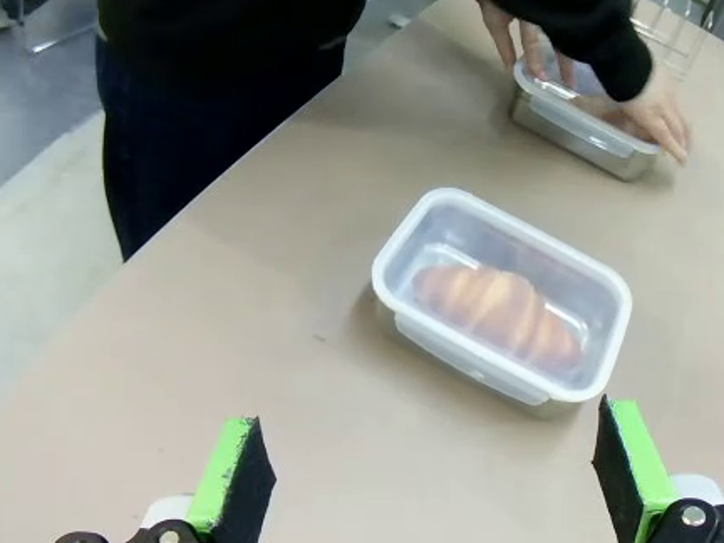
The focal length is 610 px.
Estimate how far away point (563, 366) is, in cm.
46.3
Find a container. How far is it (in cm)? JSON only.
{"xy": [455, 235], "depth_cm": 50.6}
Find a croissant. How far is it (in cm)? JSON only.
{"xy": [491, 304], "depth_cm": 46.0}
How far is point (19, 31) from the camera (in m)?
1.992
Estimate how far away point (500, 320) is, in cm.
45.5
